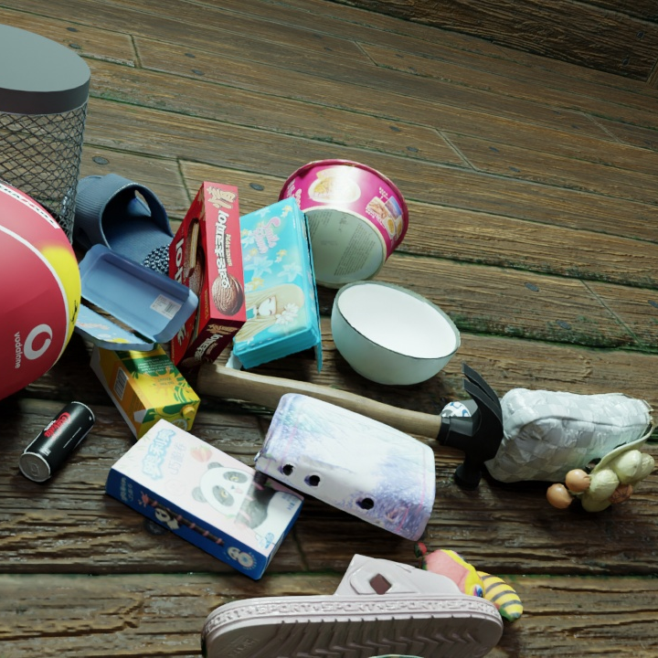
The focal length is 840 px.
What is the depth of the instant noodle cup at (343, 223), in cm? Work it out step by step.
Edges: (313, 161), (367, 279)
Actual span ≈ 17.1 cm
Span in pixels = √((367 − 313)² + (279 − 161)²) = 130 px
Depth = focal length × actual span / span in pixels = 840 × 17.1 / 130 = 110.5 cm
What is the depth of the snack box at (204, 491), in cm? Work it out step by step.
Edges: (127, 451), (283, 541)
Actual span ≈ 15.7 cm
Span in pixels = √((283 − 127)² + (541 − 451)²) = 180 px
Depth = focal length × actual span / span in pixels = 840 × 15.7 / 180 = 73.3 cm
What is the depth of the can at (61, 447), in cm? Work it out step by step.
Edges: (89, 408), (24, 476)
Actual span ≈ 8.2 cm
Span in pixels = √((89 − 24)² + (476 − 408)²) = 94 px
Depth = focal length × actual span / span in pixels = 840 × 8.2 / 94 = 73.3 cm
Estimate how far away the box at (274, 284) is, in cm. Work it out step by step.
Edges: (277, 201), (275, 360)
Actual span ≈ 18.7 cm
Span in pixels = √((277 − 275)² + (360 − 201)²) = 159 px
Depth = focal length × actual span / span in pixels = 840 × 18.7 / 159 = 98.8 cm
